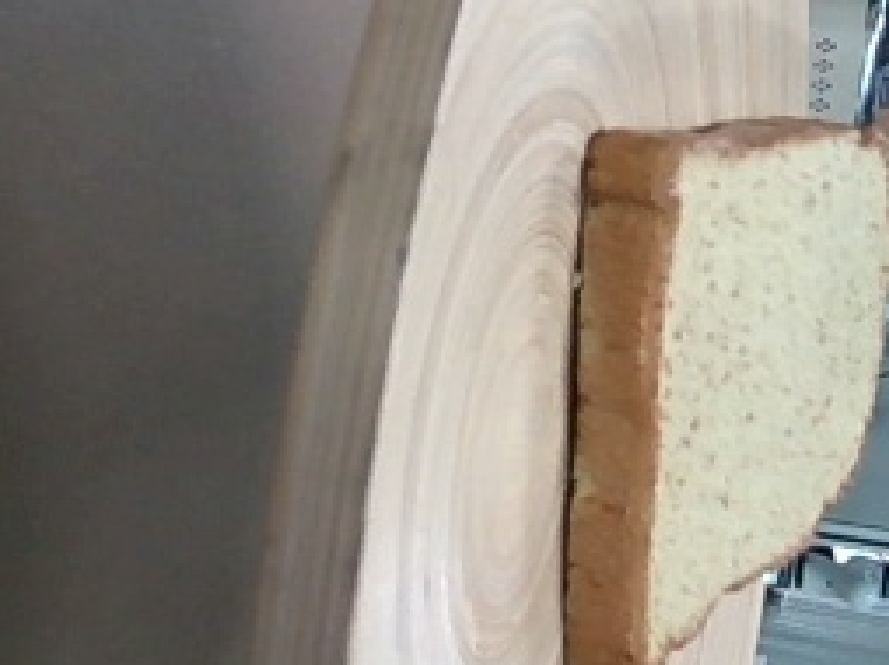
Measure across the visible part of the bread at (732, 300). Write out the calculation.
Actual size ~ 8.6 cm
Opposite edges: (716, 601), (743, 123)
Apparent size = sqrt((743 - 716)**2 + (601 - 123)**2) = 479 px
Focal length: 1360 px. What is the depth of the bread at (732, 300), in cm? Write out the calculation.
Distance = focal length * actual size / apparent size = 1360 * 8.6 / 479 = 24.4 cm
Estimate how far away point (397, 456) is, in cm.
16.4
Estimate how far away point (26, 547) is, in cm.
31.6
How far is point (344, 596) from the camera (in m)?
0.113
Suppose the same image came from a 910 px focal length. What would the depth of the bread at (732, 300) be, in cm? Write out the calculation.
Distance = focal length * actual size / apparent size = 910 * 8.6 / 479 = 16.3 cm
